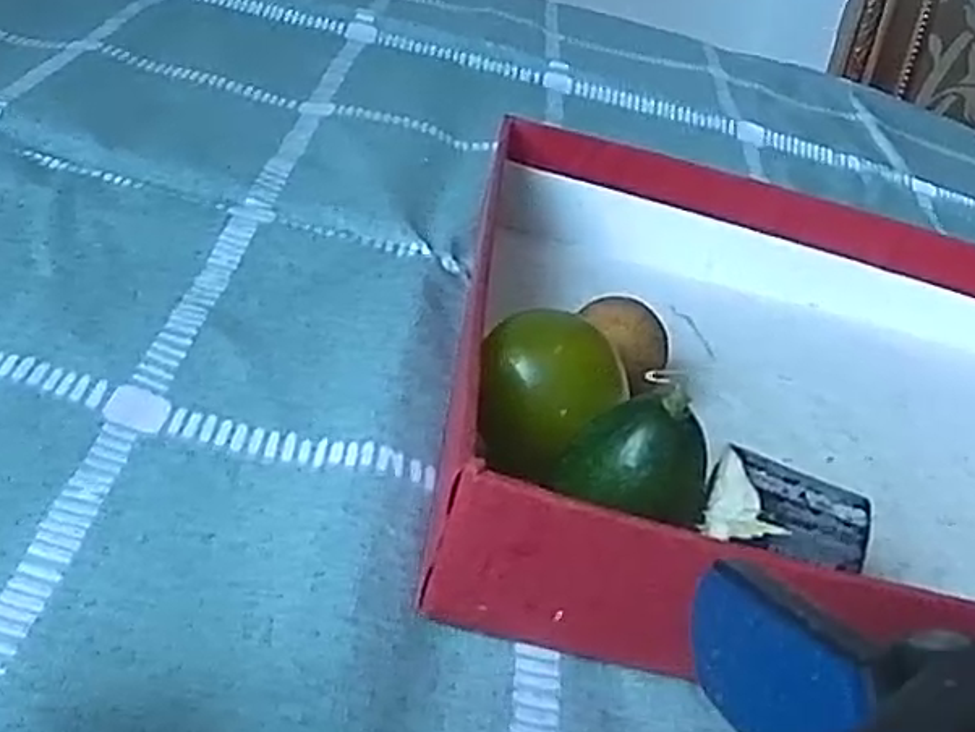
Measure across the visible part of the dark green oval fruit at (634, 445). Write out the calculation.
True size ≈ 2.4 cm
Edge pixels: (580, 432), (707, 464)
Apparent size = √((707 − 580)² + (464 − 432)²) = 131 px
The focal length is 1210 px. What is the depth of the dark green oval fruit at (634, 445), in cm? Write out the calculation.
Distance from the camera = focal length × true size / apparent size = 1210 × 2.4 / 131 = 22.2 cm
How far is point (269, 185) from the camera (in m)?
0.357
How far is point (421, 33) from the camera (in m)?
0.527
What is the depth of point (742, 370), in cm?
30.6
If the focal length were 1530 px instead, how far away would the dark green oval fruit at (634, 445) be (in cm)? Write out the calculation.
Distance from the camera = focal length × true size / apparent size = 1530 × 2.4 / 131 = 28.0 cm
